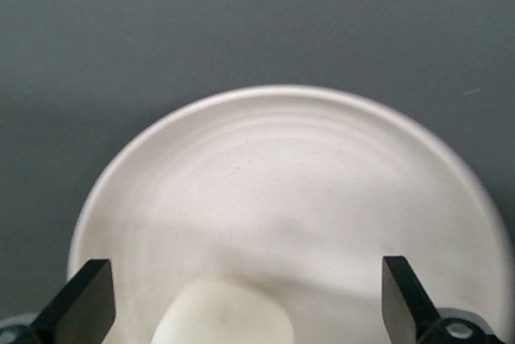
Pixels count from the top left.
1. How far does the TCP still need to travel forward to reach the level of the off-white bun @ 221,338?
~4.9 centimeters.
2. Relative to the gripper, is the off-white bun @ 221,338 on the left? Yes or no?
Yes.
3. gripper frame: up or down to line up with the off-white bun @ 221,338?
Down.
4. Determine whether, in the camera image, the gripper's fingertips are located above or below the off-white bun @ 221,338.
Above.
